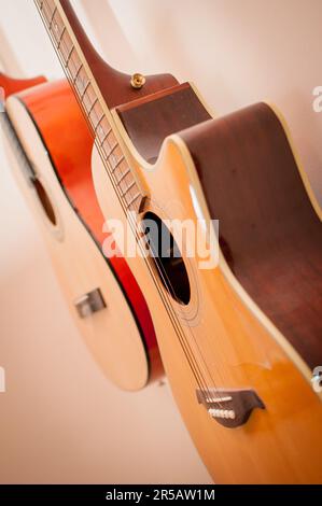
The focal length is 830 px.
The straight-line distance between the guitar bridge at (229, 405) and the sound hole at (167, 258) is 16.9 cm.
The sound hole at (167, 258) sits 85.1 cm from the camera.
Depth-wise, the point at (38, 135) exceeds the guitar bridge at (229, 405) by 21.2 cm.
Measured from the camera, the point at (224, 46) is 88.1 cm away.
The vector from the point at (251, 137) to the point at (38, 135) has a length of 32.8 cm.
